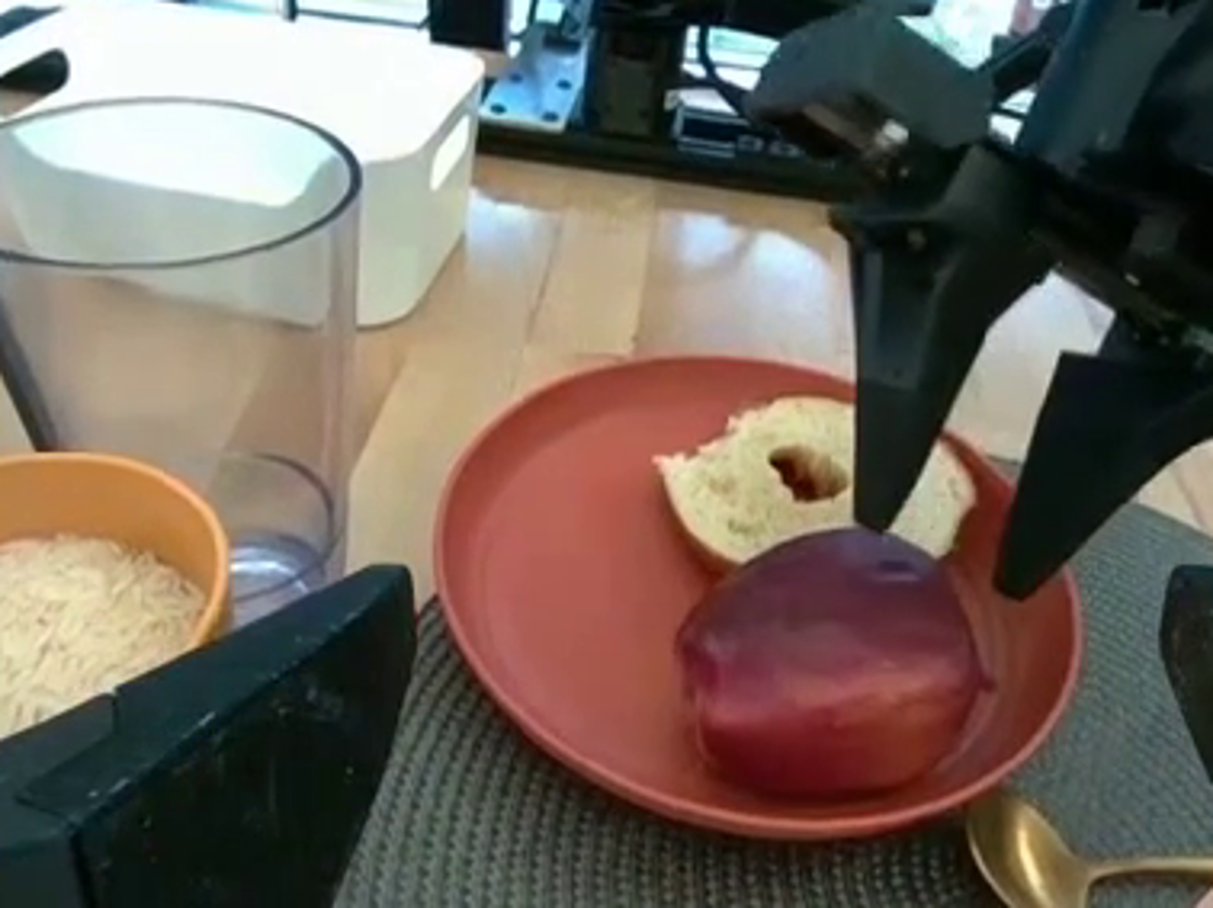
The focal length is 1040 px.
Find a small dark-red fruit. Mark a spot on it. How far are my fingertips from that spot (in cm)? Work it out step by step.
Where the fingertips would meet: pixel (782, 605), depth: about 11.0 cm
Small dark-red fruit: pixel (835, 662), depth: about 25.6 cm
Ahead = object depth - fingertip depth = 25.6 - 11.0 = 14.6 cm
Right of the fingertips: about 2.7 cm
Down from the fingertips: about 4.0 cm
Total distance = sqrt(ahead^2 + right^2 + down^2) = sqrt(14.6^2 + 2.7^2 + 4.0^2) = 15.4 cm
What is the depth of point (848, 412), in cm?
39.2
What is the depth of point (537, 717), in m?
0.290
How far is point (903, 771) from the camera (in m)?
0.260
